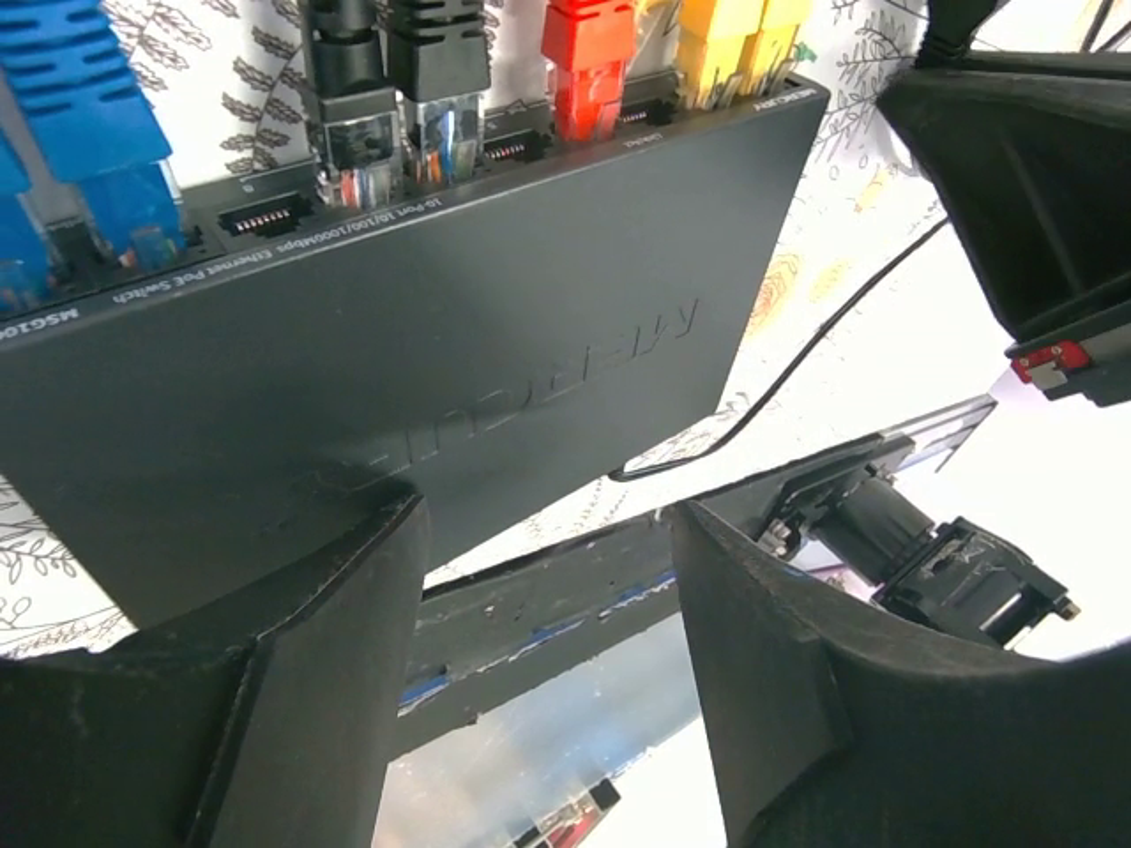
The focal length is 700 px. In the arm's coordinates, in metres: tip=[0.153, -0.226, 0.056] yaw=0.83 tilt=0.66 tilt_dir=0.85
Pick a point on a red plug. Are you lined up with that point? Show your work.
Red plug: at (591, 34)
Going straight down, the gripper lands at: (496, 461)
Gap right in the picture: about 0.027 m
Gap up in the picture: about 0.083 m
Picture right, in the arm's axes = (cos(yaw), sin(yaw)) = (cos(0.83), sin(0.83)) = (0.675, 0.738)
Picture up, in the arm's axes = (-sin(yaw), cos(yaw)) = (-0.738, 0.675)
Move = gap right * picture right + gap up * picture up = 0.027 * (0.675, 0.738) + 0.083 * (-0.738, 0.675) = (-0.043, 0.076) m
Target = tip + move = (0.153, -0.226) + (-0.043, 0.076) = (0.110, -0.150) m
Length of the move = sqrt((-0.043)^2 + 0.076^2) = 0.087 m
Lined up (within 0.02 m)? 0.087 >= 0.02, so no
